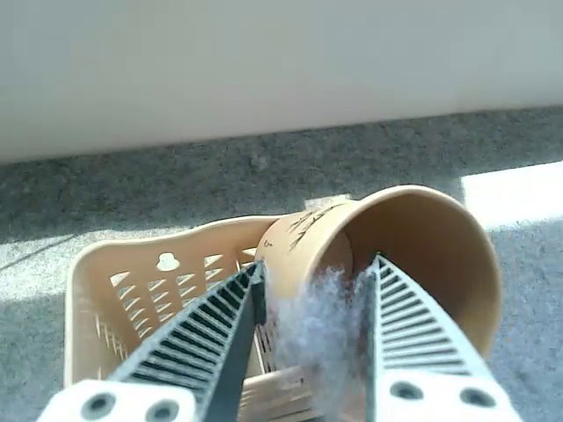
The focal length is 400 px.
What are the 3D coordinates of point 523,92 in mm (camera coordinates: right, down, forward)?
(320, -155, 524)

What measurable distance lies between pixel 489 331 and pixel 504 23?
0.407 m

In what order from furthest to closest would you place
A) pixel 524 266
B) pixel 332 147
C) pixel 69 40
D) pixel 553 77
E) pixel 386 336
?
pixel 553 77
pixel 332 147
pixel 524 266
pixel 69 40
pixel 386 336

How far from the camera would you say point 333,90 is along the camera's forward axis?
437 mm

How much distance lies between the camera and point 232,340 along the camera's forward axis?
100 millimetres

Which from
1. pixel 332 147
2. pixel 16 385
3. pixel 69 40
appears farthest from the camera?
pixel 332 147

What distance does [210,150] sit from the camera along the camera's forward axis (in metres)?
0.433

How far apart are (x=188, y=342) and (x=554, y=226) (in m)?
0.456

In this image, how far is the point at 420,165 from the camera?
1.501ft

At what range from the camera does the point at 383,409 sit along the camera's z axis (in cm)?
7.1

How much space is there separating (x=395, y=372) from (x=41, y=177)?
1.324 feet

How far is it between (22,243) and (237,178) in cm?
20.2

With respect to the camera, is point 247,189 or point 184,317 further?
point 247,189

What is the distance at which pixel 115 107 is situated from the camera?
382mm

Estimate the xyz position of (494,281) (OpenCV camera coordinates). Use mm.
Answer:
(75, 25, 140)

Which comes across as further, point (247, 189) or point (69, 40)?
point (247, 189)

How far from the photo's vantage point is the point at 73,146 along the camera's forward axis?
403 mm

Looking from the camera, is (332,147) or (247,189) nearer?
(247,189)

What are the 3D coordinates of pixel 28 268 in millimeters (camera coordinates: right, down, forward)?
(-210, 49, 332)

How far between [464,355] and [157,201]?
0.342 metres

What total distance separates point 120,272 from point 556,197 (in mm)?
471

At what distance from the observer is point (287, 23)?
36.0 cm

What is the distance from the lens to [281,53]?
1.253ft
